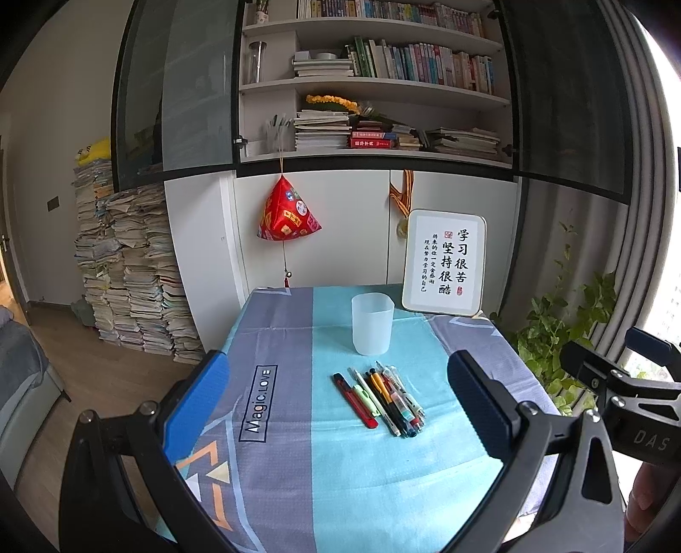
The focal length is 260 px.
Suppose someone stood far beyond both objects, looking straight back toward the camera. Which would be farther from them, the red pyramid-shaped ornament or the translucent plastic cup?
the translucent plastic cup

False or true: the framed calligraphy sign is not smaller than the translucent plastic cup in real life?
true

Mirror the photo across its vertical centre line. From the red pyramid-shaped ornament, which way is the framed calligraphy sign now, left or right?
left

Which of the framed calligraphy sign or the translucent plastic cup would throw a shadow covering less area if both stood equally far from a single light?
the translucent plastic cup

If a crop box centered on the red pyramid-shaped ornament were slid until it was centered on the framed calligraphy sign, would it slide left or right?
right

